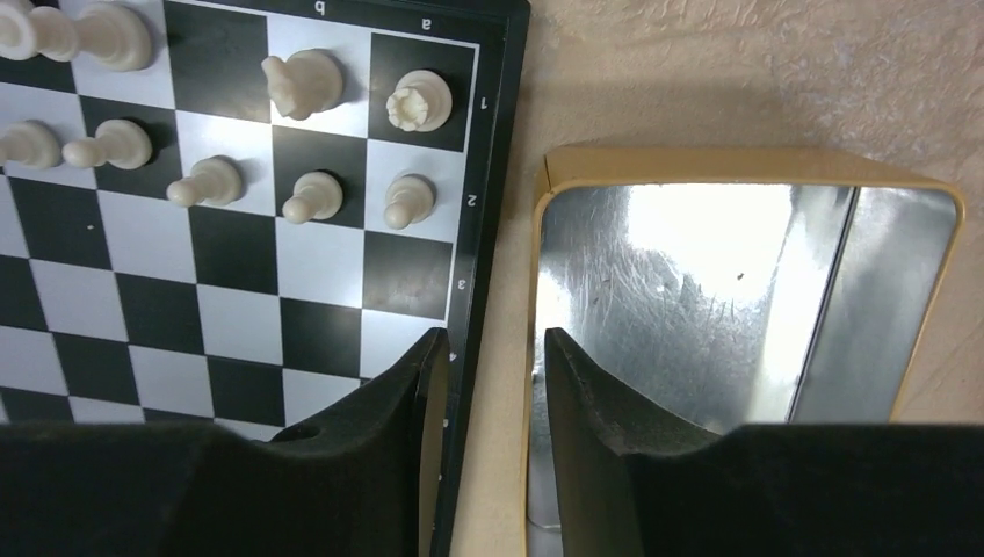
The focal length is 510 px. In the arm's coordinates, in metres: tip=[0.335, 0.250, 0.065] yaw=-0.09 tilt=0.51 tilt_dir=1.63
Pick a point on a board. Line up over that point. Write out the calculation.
Board: at (219, 313)
Spot straight below the gripper: (508, 276)
Offset right in the image ≈ -0.109 m
Offset up in the image ≈ -0.012 m
Image right, in the arm's axes = (cos(yaw), sin(yaw)) = (cos(-0.09), sin(-0.09)) = (0.996, -0.090)
Image up, in the arm's axes = (-sin(yaw), cos(yaw)) = (0.090, 0.996)
Move = offset right * image right + offset up * image up = -0.109 * (0.996, -0.090) + (-0.012) * (0.090, 0.996) = (-0.110, -0.002) m
Target = tip + move = (0.335, 0.250) + (-0.110, -0.002) = (0.225, 0.248) m
Length of the move = sqrt((-0.110)^2 + (-0.002)^2) = 0.110 m
Lined up before the move (within 0.02 m)? 0.110 >= 0.02, so no
